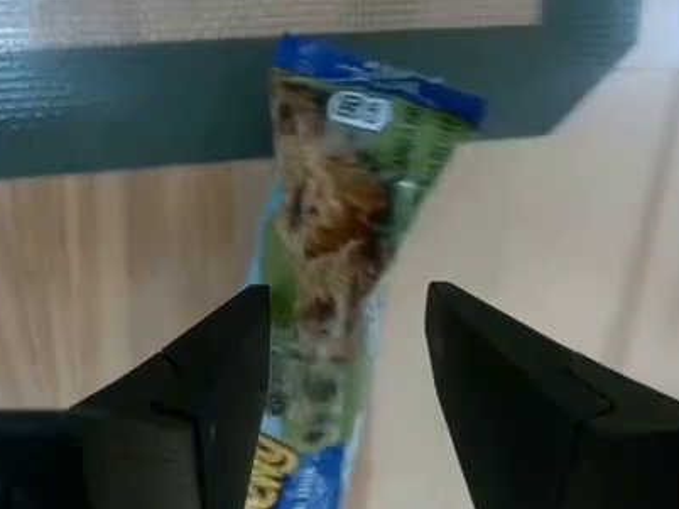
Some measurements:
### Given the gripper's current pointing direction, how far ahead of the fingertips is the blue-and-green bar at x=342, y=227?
5mm.

